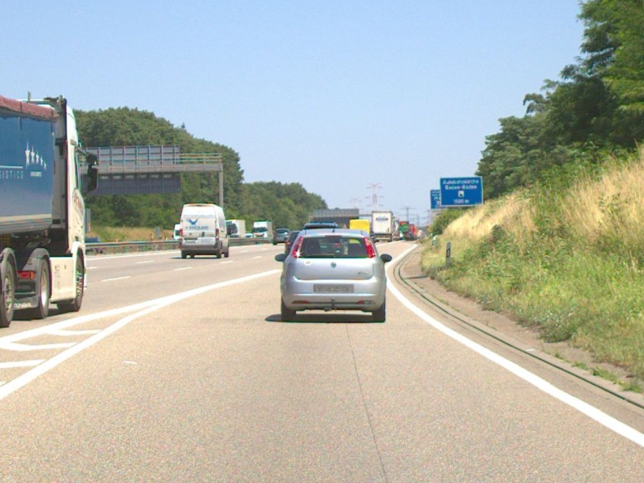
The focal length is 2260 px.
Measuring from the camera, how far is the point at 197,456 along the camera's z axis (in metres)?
14.0

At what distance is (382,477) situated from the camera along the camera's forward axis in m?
13.1

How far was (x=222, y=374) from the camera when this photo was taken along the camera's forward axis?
67.8ft

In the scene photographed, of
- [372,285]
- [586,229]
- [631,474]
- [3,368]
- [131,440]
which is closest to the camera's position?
[631,474]

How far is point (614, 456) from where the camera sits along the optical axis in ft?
46.4

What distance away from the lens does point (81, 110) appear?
39090 mm

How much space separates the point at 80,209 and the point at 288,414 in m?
22.2

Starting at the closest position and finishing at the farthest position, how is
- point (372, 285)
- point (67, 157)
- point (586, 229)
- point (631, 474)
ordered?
point (631, 474), point (372, 285), point (67, 157), point (586, 229)

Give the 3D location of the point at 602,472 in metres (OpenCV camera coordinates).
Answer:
(1.64, 1.35, 13.24)

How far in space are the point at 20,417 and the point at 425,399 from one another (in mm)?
3492

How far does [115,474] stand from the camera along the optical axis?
42.9 feet

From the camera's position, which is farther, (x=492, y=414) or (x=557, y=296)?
(x=557, y=296)

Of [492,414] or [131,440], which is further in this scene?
[492,414]

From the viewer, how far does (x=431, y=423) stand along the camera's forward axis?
53.5 ft

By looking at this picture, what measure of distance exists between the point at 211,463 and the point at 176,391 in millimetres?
5240

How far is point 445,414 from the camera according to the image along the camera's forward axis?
1690 centimetres

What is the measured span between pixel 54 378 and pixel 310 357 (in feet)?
12.9

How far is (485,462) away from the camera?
1384 cm

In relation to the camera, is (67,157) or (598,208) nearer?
(67,157)

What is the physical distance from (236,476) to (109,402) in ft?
16.5

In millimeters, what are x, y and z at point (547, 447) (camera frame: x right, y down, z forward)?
(1460, 1328, 14651)

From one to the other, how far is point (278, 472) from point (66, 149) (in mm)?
25798

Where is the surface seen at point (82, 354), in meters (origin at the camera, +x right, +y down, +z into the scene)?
(-2.50, 1.17, 23.65)
